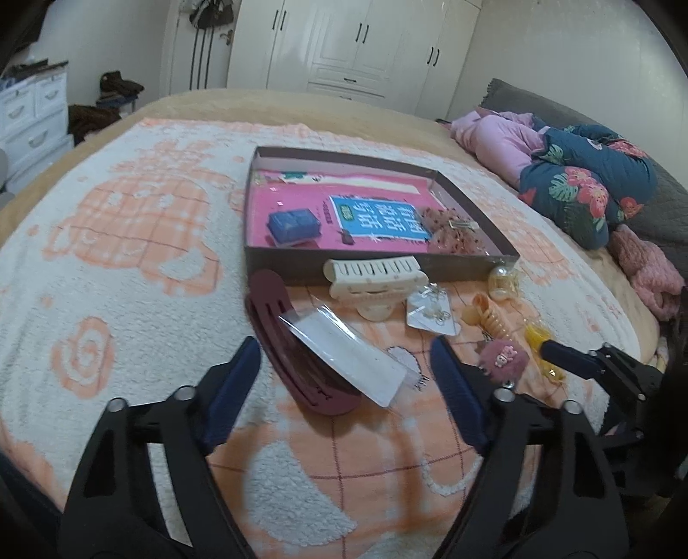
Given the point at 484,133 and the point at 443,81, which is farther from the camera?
the point at 443,81

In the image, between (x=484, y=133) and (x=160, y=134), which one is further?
(x=484, y=133)

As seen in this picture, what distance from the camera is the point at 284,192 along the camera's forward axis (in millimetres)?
310

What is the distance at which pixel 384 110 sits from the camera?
55.15 inches

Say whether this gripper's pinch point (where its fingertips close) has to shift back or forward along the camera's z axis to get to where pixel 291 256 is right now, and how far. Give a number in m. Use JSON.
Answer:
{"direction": "forward", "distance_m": 0.055}

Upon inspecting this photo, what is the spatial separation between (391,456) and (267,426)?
0.07m

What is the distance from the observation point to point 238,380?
85mm

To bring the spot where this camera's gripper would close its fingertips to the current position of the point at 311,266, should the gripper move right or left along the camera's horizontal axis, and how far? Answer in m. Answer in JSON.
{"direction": "left", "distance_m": 0.024}

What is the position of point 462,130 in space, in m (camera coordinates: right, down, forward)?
(0.565, -0.679, 1.036)

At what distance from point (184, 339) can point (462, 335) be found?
213 mm

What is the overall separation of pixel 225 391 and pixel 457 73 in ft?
10.84

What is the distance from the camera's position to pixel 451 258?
23.0 centimetres

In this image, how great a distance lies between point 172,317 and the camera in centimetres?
15.3

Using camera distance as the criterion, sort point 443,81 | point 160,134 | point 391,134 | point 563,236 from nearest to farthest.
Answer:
point 160,134 → point 563,236 → point 391,134 → point 443,81

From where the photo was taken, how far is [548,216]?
59.8 centimetres

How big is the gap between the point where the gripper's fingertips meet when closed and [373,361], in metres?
0.03

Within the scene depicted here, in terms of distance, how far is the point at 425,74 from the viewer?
2115 millimetres

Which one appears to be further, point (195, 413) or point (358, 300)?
point (358, 300)

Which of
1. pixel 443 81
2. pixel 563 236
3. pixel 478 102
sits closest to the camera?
pixel 563 236

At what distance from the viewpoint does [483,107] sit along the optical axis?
1.66 m

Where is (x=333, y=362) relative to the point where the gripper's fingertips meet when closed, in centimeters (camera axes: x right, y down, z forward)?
(-0.5, 1.2, 0.6)

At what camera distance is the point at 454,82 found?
2.18 metres

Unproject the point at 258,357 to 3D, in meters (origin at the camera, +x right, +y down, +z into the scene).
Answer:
(-0.037, 0.036, 0.108)

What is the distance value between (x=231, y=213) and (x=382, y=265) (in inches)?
6.69

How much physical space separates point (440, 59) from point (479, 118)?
191.6 cm

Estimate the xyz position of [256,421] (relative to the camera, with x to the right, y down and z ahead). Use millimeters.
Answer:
(-47, 79, 122)

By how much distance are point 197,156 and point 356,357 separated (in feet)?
1.28
